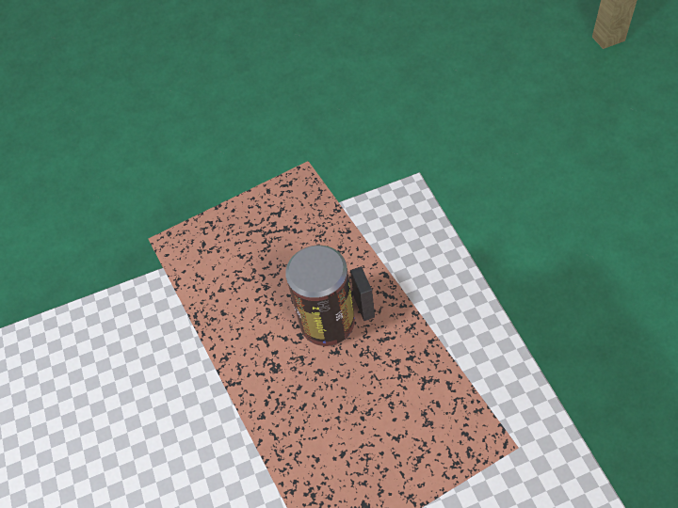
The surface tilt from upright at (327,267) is 90°.
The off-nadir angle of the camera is 34°.
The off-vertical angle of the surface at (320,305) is 0°.
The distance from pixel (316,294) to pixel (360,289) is 8 centimeters.
